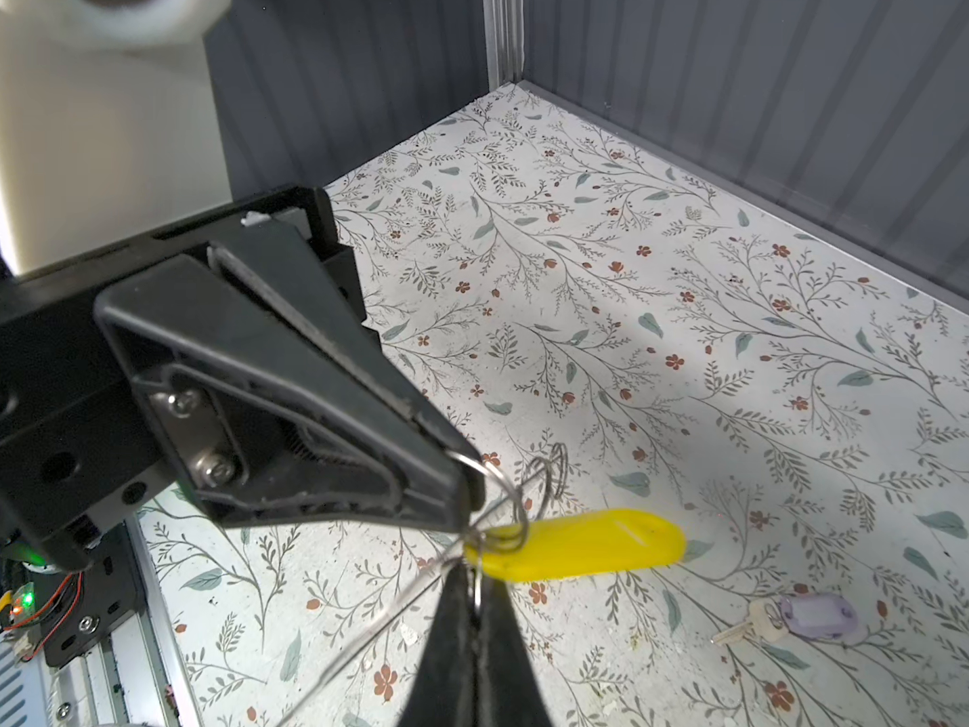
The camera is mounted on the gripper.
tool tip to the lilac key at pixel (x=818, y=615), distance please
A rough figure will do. Approx. 35 cm.
